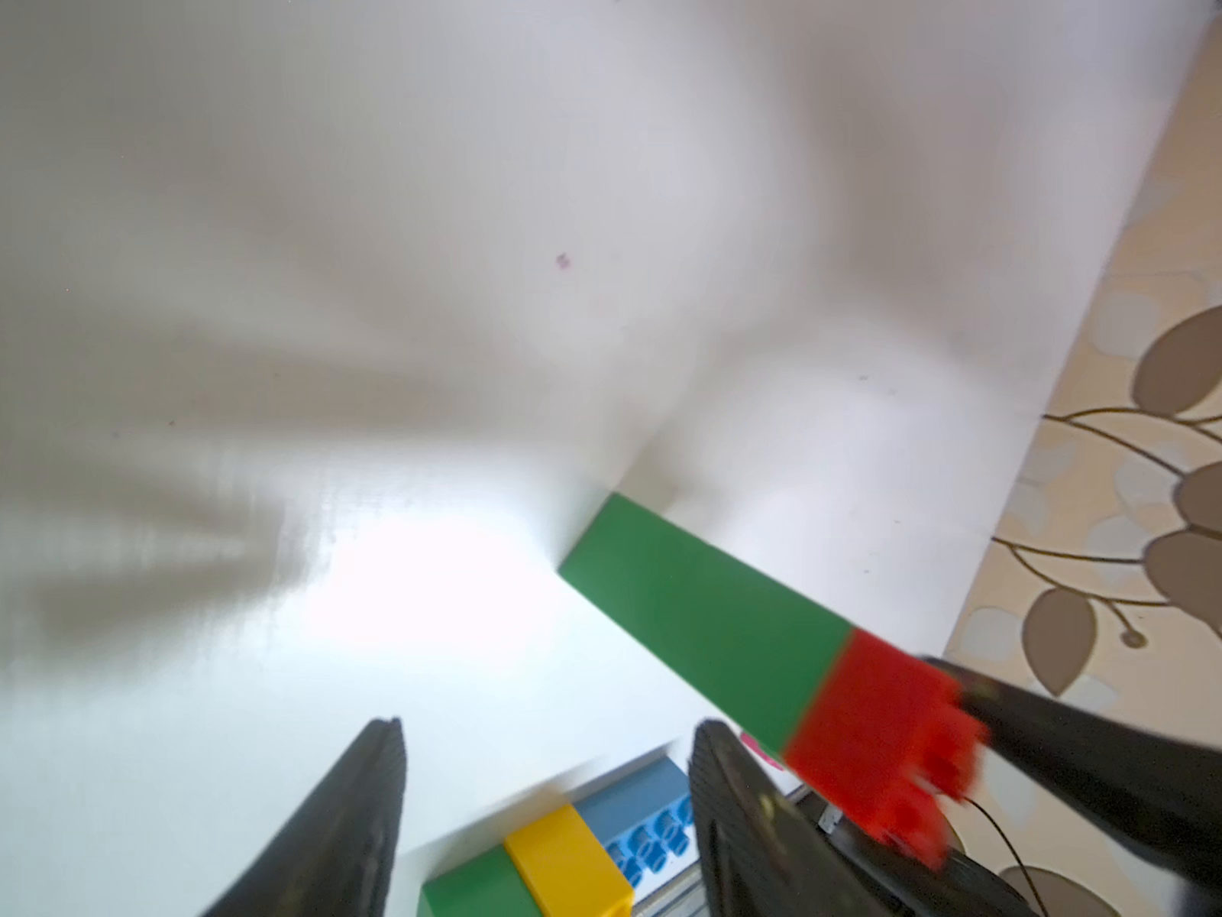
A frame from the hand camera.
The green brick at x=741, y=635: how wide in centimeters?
3.1 cm

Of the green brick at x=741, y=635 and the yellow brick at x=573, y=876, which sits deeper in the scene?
The yellow brick

